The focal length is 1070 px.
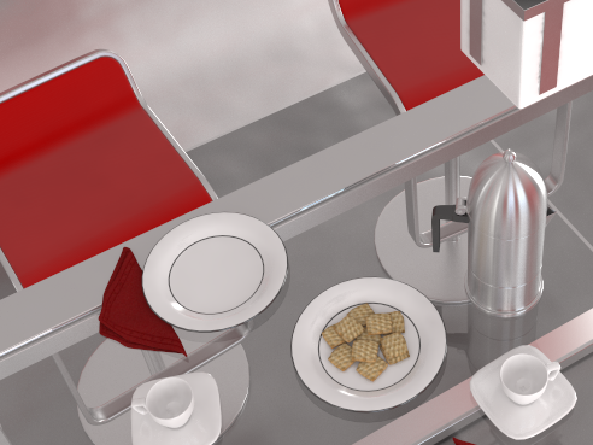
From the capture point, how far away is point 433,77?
2.19 meters

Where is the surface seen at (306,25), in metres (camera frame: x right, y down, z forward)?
(0.03, -0.64, 3.45)

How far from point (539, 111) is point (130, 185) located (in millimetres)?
811

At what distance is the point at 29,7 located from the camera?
366 cm

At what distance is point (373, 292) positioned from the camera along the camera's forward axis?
1.55 metres

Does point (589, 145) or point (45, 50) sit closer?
point (589, 145)

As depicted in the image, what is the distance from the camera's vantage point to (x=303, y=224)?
1.65m

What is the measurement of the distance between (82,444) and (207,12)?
7.56 ft

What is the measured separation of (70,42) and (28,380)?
2175 millimetres

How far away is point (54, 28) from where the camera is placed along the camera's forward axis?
3580 mm

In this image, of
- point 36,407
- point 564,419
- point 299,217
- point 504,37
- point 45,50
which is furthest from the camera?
point 45,50

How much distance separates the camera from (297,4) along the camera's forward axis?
11.6ft

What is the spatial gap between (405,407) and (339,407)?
0.29 feet

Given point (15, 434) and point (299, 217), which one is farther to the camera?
point (299, 217)

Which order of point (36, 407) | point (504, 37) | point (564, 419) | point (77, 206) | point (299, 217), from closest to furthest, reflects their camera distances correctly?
point (504, 37) → point (564, 419) → point (36, 407) → point (299, 217) → point (77, 206)

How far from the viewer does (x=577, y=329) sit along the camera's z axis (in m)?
1.48

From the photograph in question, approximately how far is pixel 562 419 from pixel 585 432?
3 cm

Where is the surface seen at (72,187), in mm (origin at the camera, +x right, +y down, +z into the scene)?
(-431, -70, 2109)

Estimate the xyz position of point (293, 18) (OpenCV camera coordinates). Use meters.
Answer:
(-0.01, -0.67, 3.48)

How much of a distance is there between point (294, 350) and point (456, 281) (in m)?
0.26

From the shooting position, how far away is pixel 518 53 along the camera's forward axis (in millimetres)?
917

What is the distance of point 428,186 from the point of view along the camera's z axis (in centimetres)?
167

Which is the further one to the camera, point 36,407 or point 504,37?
point 36,407
